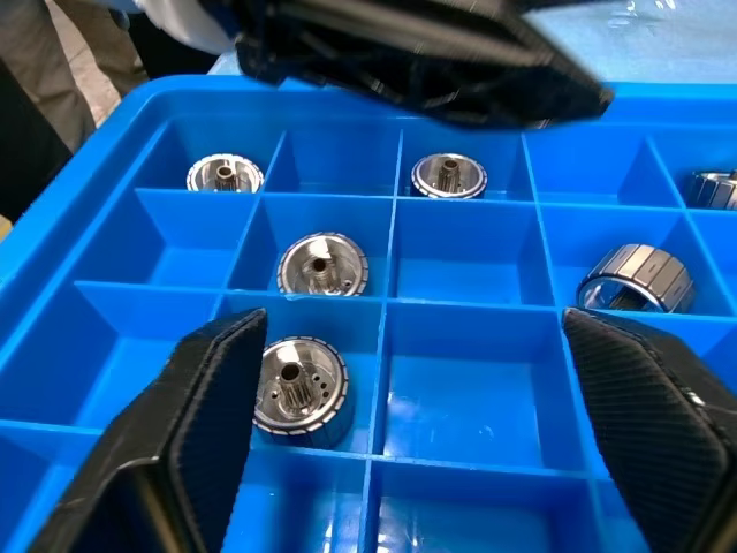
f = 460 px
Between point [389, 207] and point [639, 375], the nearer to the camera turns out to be point [639, 375].
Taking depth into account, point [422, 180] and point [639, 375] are 13.9 centimeters apart.
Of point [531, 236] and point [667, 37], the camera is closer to point [531, 236].
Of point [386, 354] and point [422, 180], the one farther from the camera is point [422, 180].
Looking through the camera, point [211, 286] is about 19.4 centimeters away.
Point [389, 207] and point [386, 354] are 6.2 centimeters apart.
